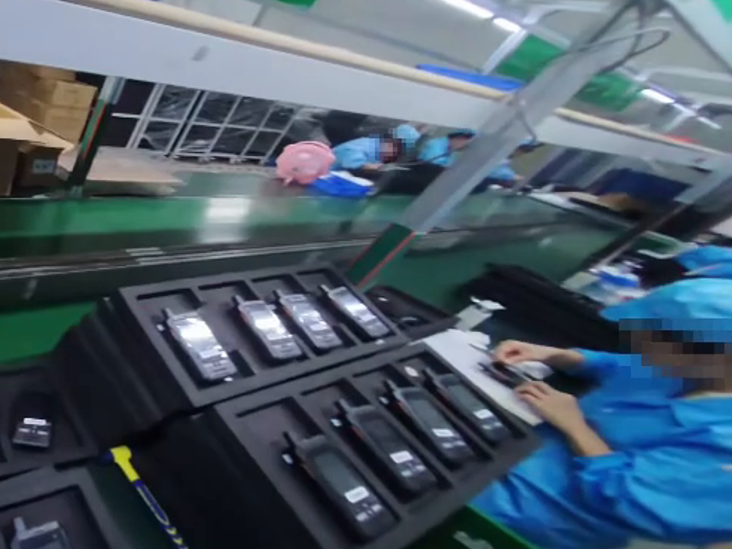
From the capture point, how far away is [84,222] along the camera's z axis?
157.8cm

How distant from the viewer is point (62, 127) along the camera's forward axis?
10.275 feet

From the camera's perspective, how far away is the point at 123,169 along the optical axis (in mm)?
1587

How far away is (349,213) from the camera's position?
3.354 m

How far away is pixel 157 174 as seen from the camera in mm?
1692

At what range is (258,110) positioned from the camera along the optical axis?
507.5 cm

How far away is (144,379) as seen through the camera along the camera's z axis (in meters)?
0.592
